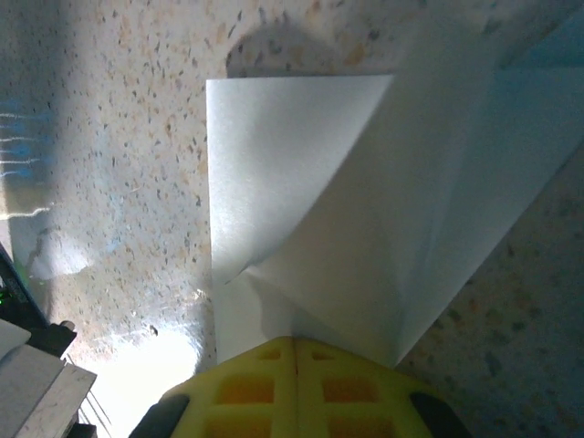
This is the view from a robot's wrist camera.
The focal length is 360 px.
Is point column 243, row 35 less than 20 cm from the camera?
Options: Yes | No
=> Yes
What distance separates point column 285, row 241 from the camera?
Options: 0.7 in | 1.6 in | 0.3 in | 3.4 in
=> 3.4 in
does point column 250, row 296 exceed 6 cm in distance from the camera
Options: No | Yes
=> Yes
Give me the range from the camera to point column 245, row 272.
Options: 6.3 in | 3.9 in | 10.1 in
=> 3.9 in
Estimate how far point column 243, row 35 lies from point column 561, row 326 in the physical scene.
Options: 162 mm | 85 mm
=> 85 mm
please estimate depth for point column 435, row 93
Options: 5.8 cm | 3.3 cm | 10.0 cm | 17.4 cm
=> 5.8 cm
